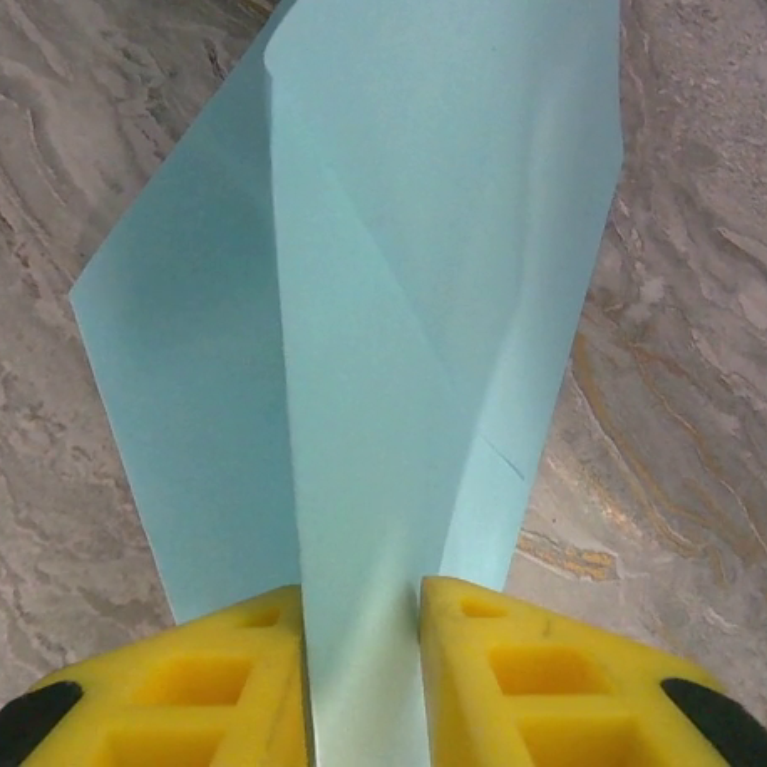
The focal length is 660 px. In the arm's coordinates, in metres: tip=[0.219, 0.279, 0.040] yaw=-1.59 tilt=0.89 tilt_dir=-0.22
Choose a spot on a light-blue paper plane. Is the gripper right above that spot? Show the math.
Light-blue paper plane: pixel (427, 255)
Where the gripper would land: (373, 613)
Error right in the image ≈ 0.012 m
Error up in the image ≈ 0.064 m
Image right, in the arm's axes = (cos(yaw), sin(yaw)) = (cos(-1.59), sin(-1.59)) = (-0.019, -1.000)
Image up, in the arm's axes = (-sin(yaw), cos(yaw)) = (1.000, -0.019)
Move = error right * image right + error up * image up = 0.012 * (-0.019, -1.000) + 0.064 * (1.000, -0.019) = (0.064, -0.013) m
Target = tip + move = (0.219, 0.279) + (0.064, -0.013) = (0.283, 0.266) m
Length of the move = sqrt(0.064^2 + (-0.013)^2) = 0.065 m
Lined up (within 0.02 m)? 0.065 >= 0.02, so no
